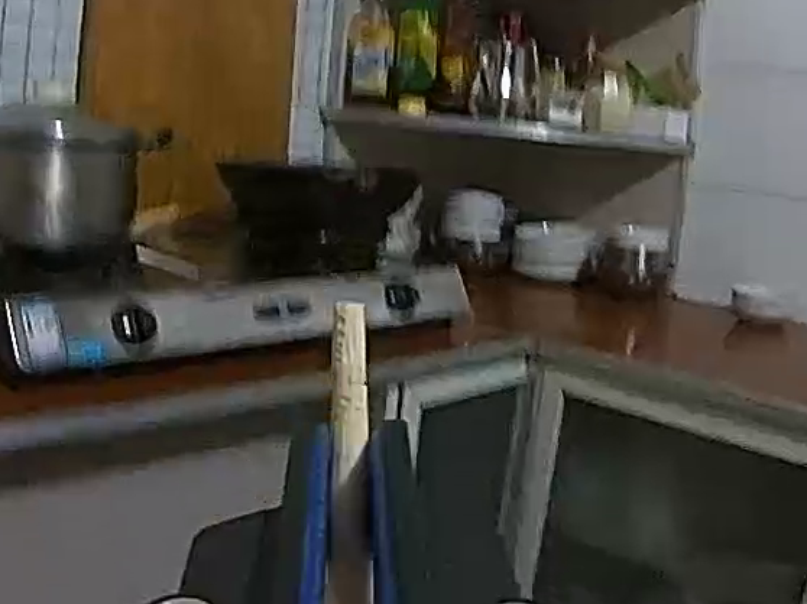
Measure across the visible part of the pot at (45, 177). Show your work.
True span ≈ 17.1 cm
Edges: (30, 248), (61, 106)
Apparent span = √((61 − 30)² + (248 − 106)²) = 145 px
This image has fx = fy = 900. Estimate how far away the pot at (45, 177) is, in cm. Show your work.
Distance = focal length × true span / apparent span = 900 × 17.1 / 145 = 106.1 cm
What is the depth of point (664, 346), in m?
1.312
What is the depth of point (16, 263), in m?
1.030
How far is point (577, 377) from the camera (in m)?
1.274
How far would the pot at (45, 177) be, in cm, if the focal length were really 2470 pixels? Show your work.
Distance = focal length × true span / apparent span = 2470 × 17.1 / 145 = 291.3 cm
